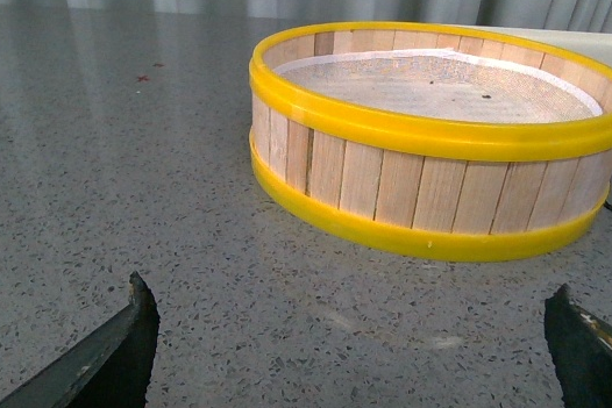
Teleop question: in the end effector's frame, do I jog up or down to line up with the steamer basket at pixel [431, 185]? Shift down.
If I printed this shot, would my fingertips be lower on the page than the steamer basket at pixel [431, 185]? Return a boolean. True.
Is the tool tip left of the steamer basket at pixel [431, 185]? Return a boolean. true
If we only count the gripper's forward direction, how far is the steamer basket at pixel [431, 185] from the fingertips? I'd say 10.5 centimeters.
